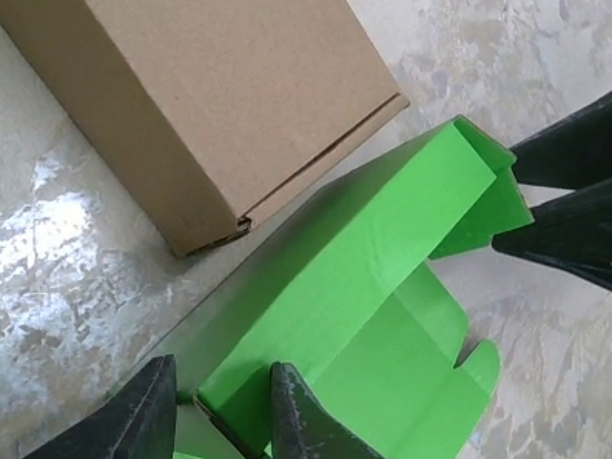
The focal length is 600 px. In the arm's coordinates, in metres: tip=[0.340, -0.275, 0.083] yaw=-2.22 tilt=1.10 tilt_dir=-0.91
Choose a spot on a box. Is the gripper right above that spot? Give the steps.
Box: at (188, 28)
Where the gripper would land: (221, 372)
Offset right in the picture ≈ -0.004 m
Offset up in the picture ≈ 0.103 m
Picture right, in the arm's axes = (cos(yaw), sin(yaw)) = (cos(-2.22), sin(-2.22)) = (-0.605, -0.797)
Picture up, in the arm's axes = (-sin(yaw), cos(yaw)) = (0.797, -0.605)
Move = offset right × picture right + offset up × picture up = -0.004 × (-0.605, -0.797) + 0.103 × (0.797, -0.605) = (0.085, -0.059) m
New position = tip + move = (0.340, -0.275) + (0.085, -0.059) = (0.425, -0.334) m
Length of the move = √(0.085² + (-0.059)²) = 0.103 m
Lined up (within 0.02 m)? 0.103 ≥ 0.02, so no
